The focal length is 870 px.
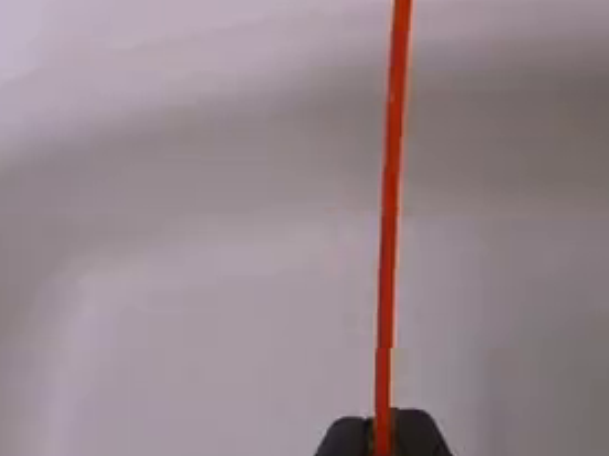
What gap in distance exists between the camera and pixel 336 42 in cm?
12.4

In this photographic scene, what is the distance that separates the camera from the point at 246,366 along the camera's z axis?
0.519 ft

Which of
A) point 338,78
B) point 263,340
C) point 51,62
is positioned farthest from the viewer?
point 51,62

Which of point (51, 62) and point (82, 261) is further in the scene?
point (51, 62)

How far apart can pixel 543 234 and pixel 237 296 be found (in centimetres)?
5.6

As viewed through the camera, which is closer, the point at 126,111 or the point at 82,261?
the point at 126,111

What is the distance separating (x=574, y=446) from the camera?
0.136 metres

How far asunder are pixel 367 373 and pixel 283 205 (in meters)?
0.032

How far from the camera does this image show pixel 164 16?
181 millimetres

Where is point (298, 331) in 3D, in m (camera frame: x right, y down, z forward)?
(-0.001, 0.018, 0.156)

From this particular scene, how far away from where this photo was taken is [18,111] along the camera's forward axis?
140 millimetres

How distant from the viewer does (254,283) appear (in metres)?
0.160

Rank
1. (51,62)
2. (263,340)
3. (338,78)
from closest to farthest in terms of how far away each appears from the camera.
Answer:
(338,78) → (263,340) → (51,62)

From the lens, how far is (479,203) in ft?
0.479

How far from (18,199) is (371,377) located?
0.066 m

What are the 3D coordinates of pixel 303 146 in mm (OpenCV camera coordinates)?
(0, -13, 138)

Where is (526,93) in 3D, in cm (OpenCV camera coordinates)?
(3.2, -2.0, 12.3)

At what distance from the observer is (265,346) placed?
158mm

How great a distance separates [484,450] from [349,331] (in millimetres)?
30

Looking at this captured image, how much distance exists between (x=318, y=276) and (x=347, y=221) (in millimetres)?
11

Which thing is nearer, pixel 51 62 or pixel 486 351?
pixel 486 351

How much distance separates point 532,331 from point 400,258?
0.084ft

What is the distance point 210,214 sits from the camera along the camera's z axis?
15.7 centimetres
